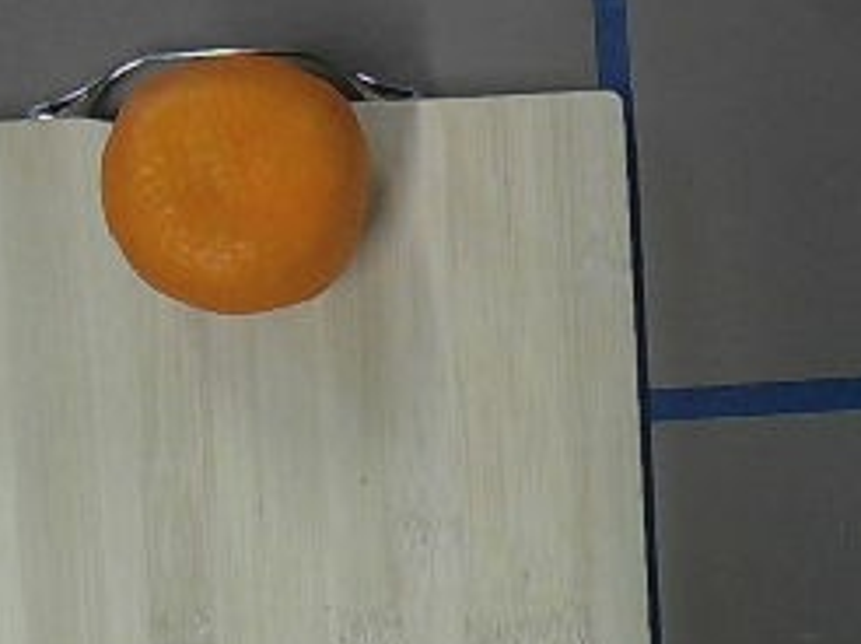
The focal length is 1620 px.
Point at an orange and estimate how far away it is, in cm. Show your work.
Location: (232, 180)
Edges: (103, 185), (369, 185)
Span in the image = 369 − 103 = 266 px
Physical span ≈ 7.1 cm
Depth = focal length × physical span ÷ span in the image = 1620 × 7.1 ÷ 266 = 43.2 cm
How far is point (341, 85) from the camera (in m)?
0.49
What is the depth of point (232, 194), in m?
0.43
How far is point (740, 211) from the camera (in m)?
0.49
